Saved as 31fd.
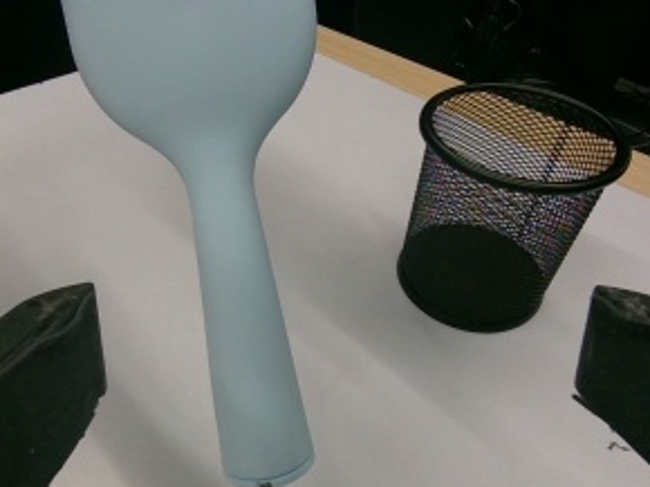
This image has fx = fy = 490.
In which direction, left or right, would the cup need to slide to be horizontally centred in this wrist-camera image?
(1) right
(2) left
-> 2
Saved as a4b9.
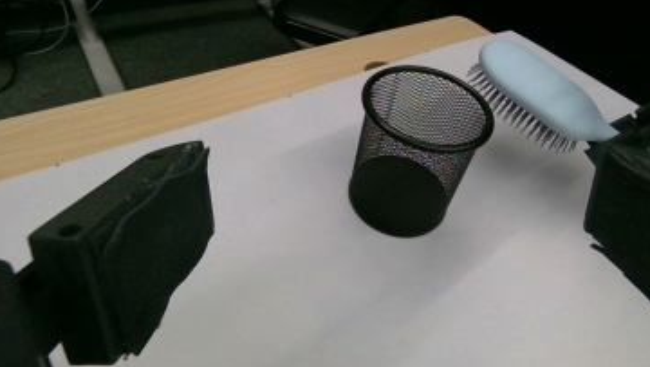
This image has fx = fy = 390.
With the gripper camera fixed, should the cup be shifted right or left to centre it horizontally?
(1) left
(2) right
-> 1
